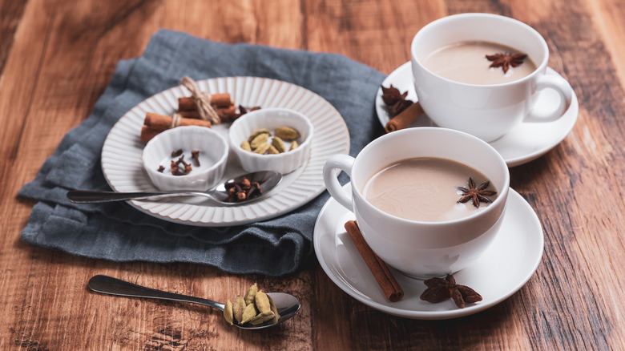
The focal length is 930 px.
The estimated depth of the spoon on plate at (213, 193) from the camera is 667 mm.
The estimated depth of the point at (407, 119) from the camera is 703 mm.
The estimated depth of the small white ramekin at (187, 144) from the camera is 714 mm.
